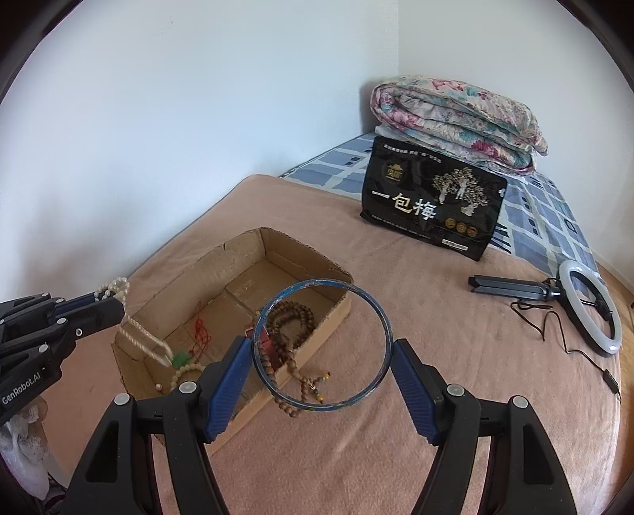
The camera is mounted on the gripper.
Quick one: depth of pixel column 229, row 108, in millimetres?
Looks like 405 mm.
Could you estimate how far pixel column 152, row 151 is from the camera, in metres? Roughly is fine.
Somewhere near 0.32 m.
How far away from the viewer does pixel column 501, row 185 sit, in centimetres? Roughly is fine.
Somewhere near 28 cm.
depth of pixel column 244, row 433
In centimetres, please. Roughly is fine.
It's 20 cm away.
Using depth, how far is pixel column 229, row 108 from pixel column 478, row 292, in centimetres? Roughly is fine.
The distance is about 59 cm.
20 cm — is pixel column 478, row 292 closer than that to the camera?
no
